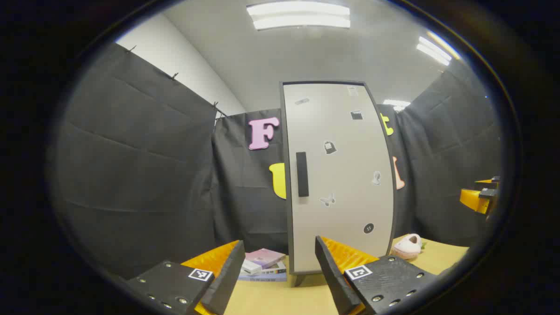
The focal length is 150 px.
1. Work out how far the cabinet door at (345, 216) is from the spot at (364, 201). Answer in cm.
roughly 8.0 cm
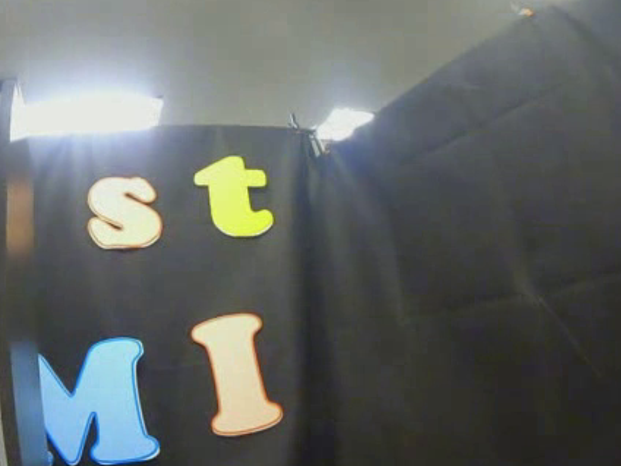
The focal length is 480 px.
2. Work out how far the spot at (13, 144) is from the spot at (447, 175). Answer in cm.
roughly 75.7 cm
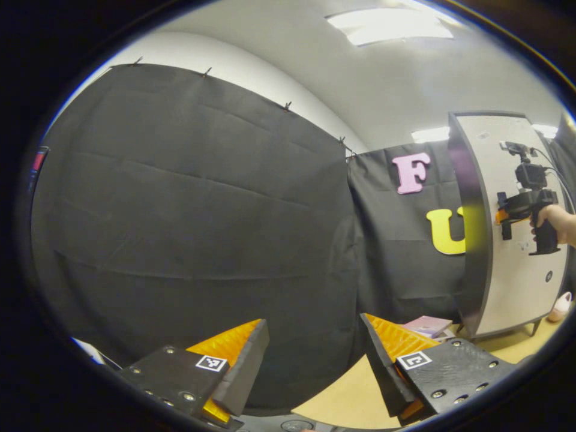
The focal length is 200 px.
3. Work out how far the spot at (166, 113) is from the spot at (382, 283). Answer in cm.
roughly 147.8 cm
